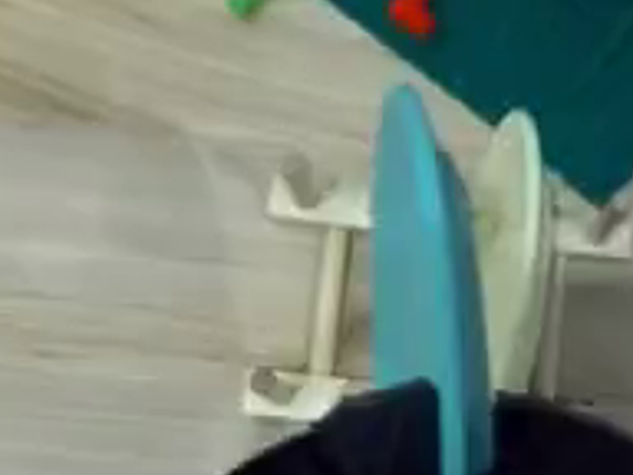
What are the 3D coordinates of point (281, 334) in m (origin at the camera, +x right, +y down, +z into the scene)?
(-0.012, 0.035, 0.428)

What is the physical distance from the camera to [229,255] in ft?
1.428

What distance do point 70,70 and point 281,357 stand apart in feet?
0.425

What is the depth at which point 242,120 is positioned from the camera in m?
0.444

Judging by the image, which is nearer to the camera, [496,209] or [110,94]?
[496,209]

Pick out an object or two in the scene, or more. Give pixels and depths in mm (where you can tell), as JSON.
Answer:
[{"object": "cream plate", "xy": [512, 252], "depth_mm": 319}, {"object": "cyan plate", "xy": [426, 298]}]

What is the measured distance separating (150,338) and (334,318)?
0.218 feet

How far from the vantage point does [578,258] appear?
1.390ft

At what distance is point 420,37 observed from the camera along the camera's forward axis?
0.439m

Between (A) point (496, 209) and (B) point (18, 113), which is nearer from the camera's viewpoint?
(A) point (496, 209)

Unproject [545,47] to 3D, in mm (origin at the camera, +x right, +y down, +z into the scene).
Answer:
(83, -68, 435)

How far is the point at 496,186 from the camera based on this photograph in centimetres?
35.2

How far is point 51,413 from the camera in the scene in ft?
1.408

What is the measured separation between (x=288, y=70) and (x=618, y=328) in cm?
15.1

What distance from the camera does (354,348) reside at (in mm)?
420

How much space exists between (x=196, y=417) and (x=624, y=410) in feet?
0.493

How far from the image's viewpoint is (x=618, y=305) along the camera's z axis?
0.420m
